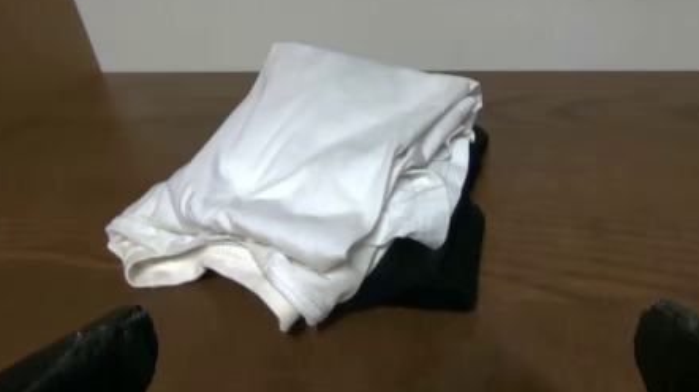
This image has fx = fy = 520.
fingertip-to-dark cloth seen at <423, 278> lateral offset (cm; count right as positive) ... 1.4
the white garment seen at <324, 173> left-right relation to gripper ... left
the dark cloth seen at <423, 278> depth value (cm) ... 29.6
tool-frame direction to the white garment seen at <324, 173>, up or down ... down
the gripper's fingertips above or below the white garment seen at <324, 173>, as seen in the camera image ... below
